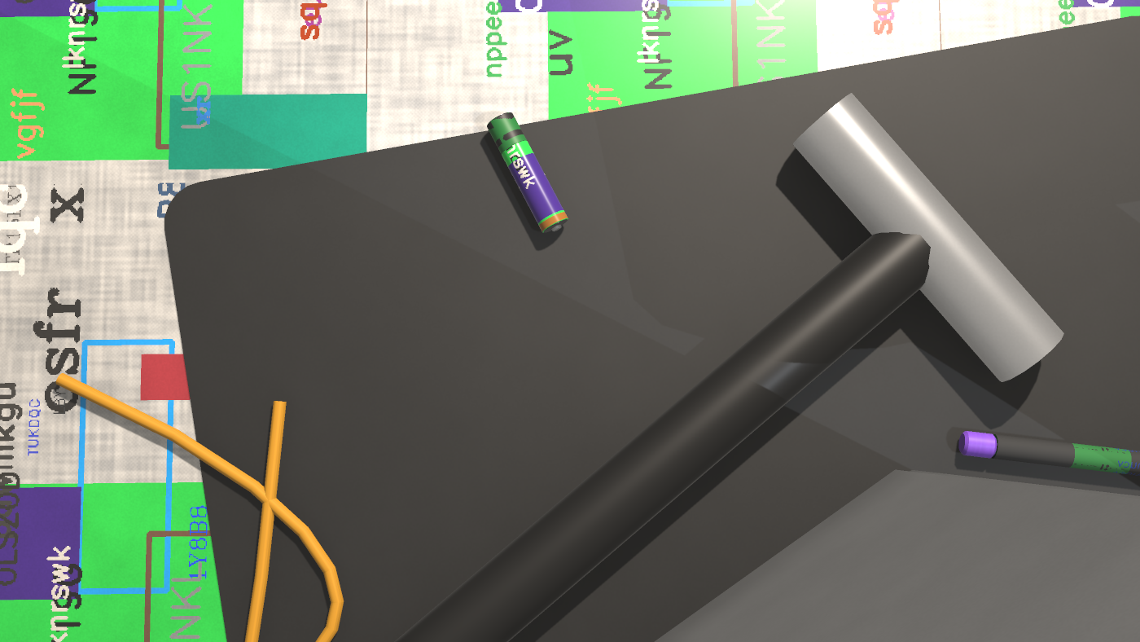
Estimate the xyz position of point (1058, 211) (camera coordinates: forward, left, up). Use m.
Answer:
(0.428, -0.177, 0.040)

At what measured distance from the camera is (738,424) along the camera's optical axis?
397 millimetres

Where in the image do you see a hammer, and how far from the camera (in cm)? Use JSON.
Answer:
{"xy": [768, 372], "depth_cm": 39.7}

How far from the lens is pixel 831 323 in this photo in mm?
399

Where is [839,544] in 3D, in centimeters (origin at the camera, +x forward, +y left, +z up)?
(36.9, -8.4, -7.0)

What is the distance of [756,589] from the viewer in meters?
0.386

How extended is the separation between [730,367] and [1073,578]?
0.186 meters

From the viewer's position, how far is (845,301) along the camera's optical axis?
400mm

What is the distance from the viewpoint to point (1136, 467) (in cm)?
41.1

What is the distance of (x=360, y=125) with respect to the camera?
16.99 inches

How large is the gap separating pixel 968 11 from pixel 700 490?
0.201 meters

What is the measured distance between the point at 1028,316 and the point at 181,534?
302 mm

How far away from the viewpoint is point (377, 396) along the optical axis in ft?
1.385

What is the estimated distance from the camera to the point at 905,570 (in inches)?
11.76

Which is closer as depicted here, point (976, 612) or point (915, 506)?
point (976, 612)

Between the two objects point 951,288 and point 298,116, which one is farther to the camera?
point 298,116

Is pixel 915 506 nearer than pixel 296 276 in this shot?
Yes

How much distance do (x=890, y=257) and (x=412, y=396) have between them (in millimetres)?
173
